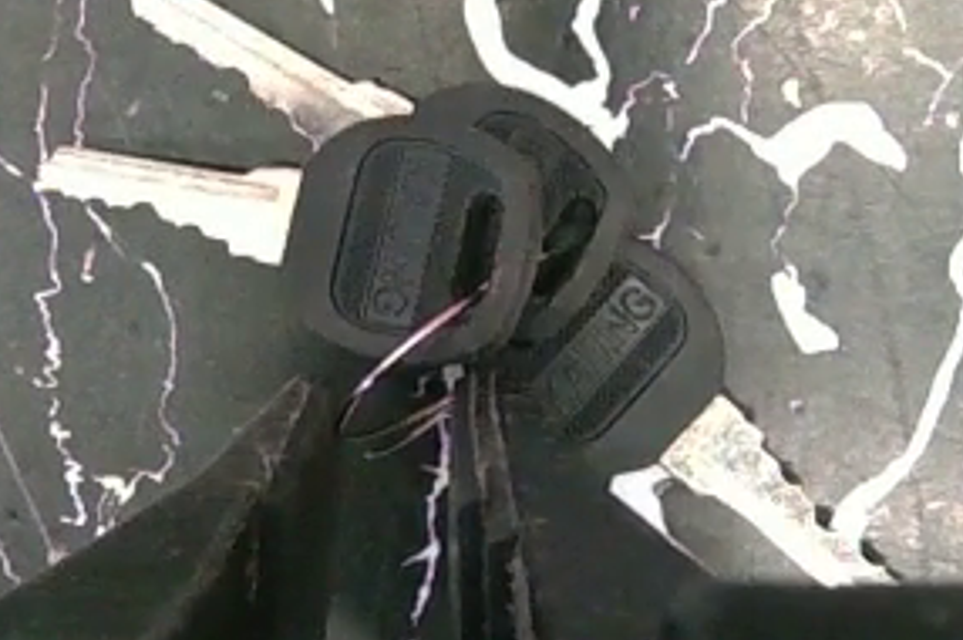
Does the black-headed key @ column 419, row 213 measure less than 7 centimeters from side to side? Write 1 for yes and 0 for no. 1
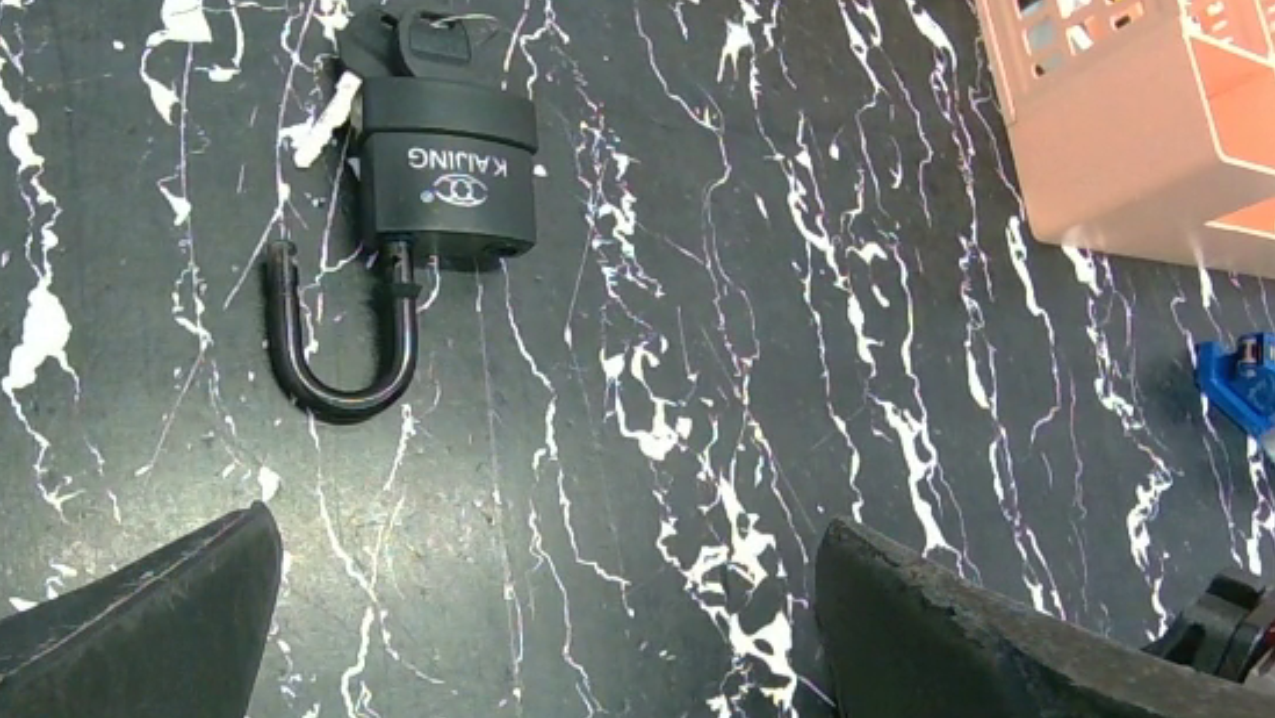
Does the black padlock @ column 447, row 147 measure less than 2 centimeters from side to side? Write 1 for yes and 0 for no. 0
